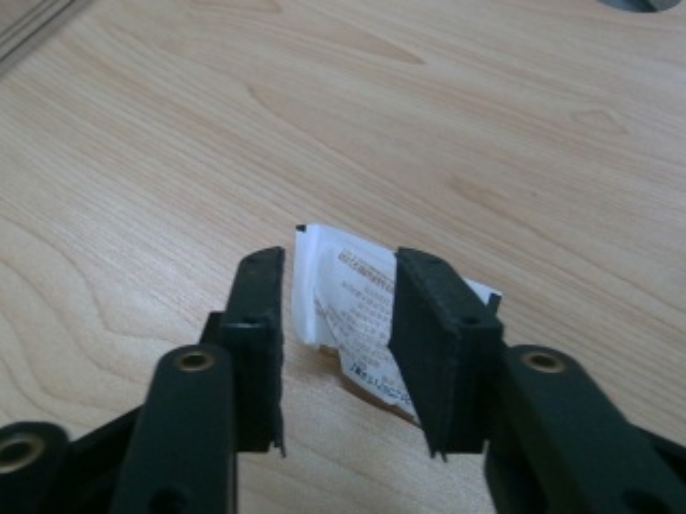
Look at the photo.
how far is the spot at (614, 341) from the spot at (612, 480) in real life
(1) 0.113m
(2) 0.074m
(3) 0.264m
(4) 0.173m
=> (1) 0.113m
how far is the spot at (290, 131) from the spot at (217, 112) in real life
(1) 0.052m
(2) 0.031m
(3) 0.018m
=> (2) 0.031m
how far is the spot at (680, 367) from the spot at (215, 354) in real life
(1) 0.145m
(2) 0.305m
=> (1) 0.145m
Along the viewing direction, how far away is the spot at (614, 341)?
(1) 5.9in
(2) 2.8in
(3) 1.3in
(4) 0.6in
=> (1) 5.9in
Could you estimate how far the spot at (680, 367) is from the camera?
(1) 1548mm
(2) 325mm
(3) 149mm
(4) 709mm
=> (3) 149mm
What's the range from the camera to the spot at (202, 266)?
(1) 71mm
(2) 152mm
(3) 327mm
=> (2) 152mm
